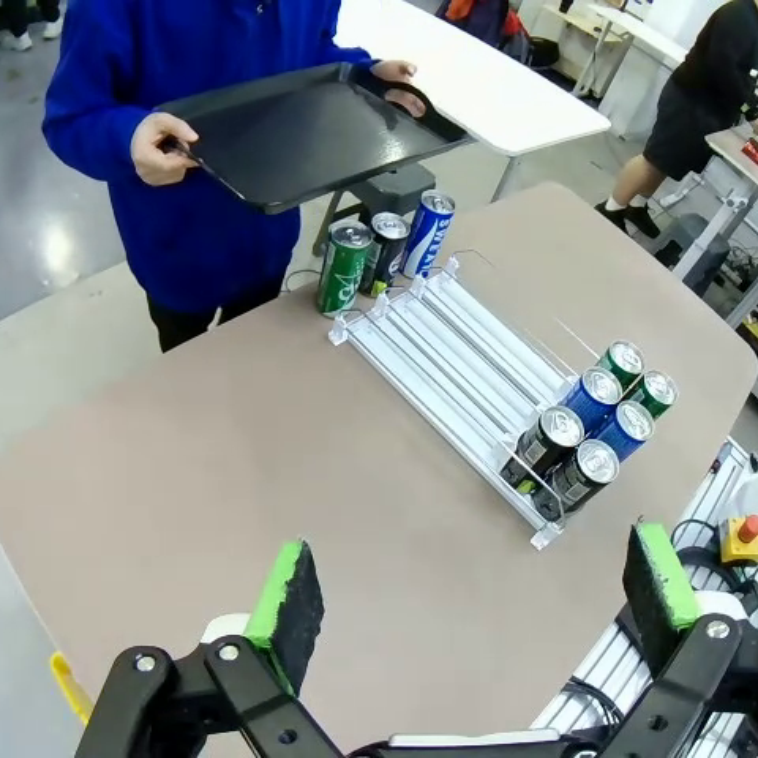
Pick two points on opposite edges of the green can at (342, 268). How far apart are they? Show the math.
True size ≈ 4.9 cm
Opposite edges: (324, 265), (363, 272)
Size in pixels = √((363 - 324)² + (272 - 265)²) = 40 px
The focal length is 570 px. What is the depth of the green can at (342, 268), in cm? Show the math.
Depth = focal length × true size / size in pixels = 570 × 4.9 / 40 = 69.8 cm
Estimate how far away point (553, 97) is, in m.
1.53
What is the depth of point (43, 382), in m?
1.46
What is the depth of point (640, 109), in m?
3.38
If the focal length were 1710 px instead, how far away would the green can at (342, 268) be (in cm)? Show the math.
Depth = focal length × true size / size in pixels = 1710 × 4.9 / 40 = 209.5 cm
